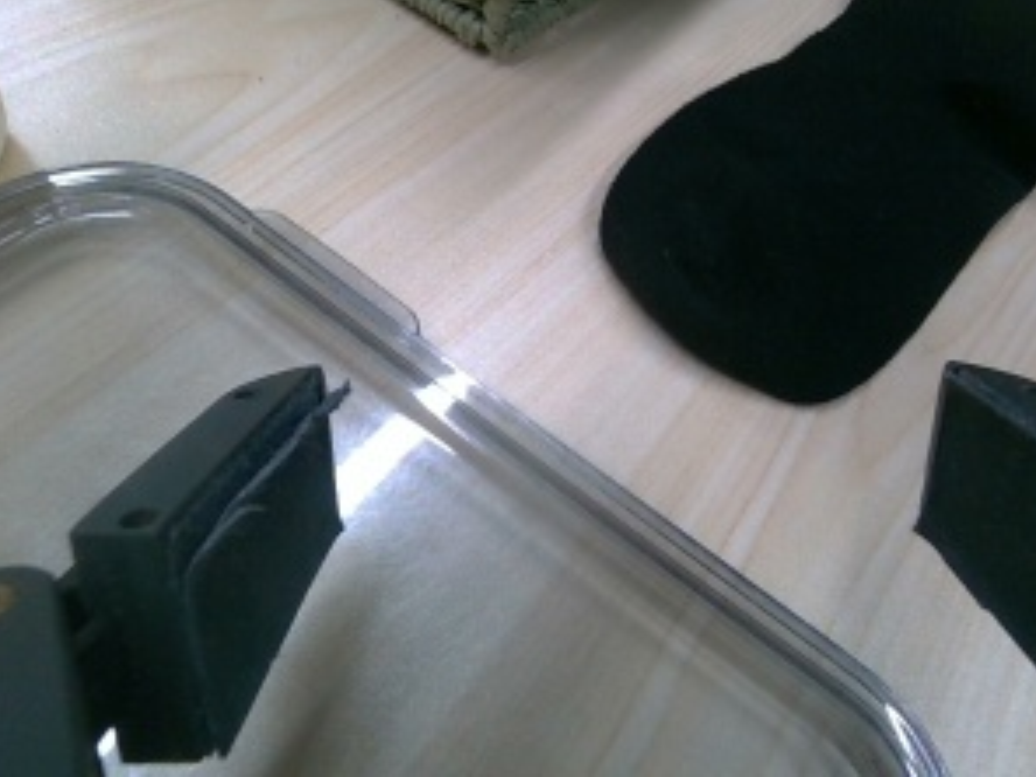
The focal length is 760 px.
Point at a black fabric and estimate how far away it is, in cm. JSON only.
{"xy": [806, 204], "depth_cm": 19.3}
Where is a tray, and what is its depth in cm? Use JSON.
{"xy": [526, 638], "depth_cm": 12.4}
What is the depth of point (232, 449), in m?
0.073
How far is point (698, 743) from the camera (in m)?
0.121
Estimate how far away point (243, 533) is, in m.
0.070
